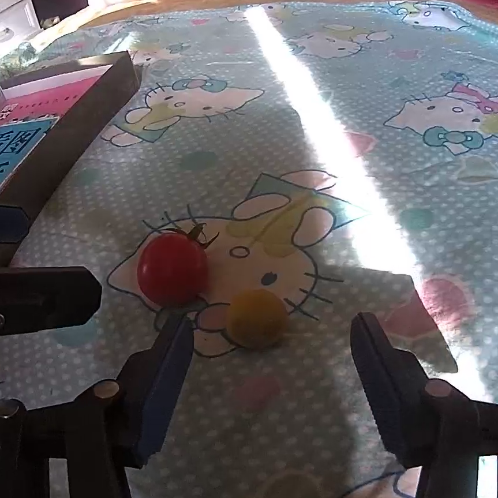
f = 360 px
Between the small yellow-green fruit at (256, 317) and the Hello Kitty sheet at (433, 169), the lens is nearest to the small yellow-green fruit.
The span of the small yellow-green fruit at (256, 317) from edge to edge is 2.4 centimeters.
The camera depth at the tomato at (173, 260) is 14.3 centimeters.
